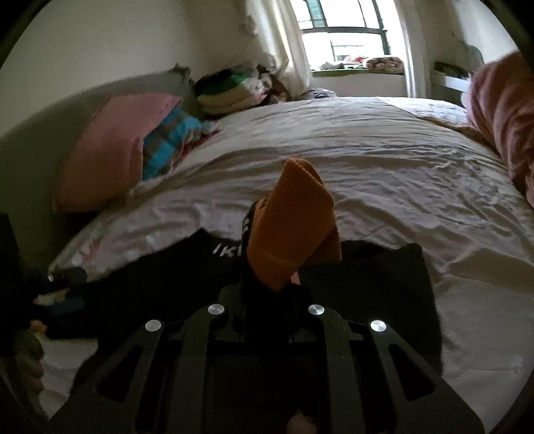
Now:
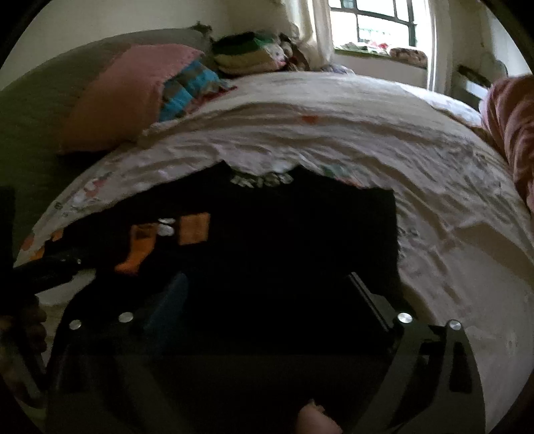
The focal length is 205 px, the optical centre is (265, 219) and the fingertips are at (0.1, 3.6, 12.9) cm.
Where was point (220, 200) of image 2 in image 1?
[204, 276]
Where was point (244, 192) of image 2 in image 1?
[225, 263]
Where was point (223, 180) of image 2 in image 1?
[204, 251]
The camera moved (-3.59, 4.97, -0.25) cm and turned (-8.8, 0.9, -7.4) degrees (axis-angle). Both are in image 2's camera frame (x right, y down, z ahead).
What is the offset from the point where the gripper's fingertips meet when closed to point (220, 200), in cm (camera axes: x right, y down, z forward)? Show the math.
Match in image 1: (204, 276)
Lens distortion: too large to triangulate
Depth by eye ≈ 28.4 cm
Right of the camera = (x − centre x) × depth / focal length = (220 − 265) × 28.4 / 205 = -6.2 cm
Down from the camera = (y − centre y) × depth / focal length = (200 − 219) × 28.4 / 205 = -2.6 cm
Offset = (right, down, depth) − fingertips = (-6.2, -2.6, 28.4) − (0.1, 3.6, 12.9) = (-6.3, -6.2, 15.5) cm
Would closing now pinch that exact spot? no
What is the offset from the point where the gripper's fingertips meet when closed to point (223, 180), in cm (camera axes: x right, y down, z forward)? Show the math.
Match in image 1: (204, 251)
Lens distortion: too large to triangulate
Depth by eye ≈ 31.2 cm
Right of the camera ≈ -6.5 cm
Down from the camera ≈ -6.1 cm
Offset = (right, down, depth) − fingertips = (-6.5, -6.1, 31.2) − (0.1, 3.6, 12.9) = (-6.6, -9.7, 18.3) cm
Would closing now pinch that exact spot? no
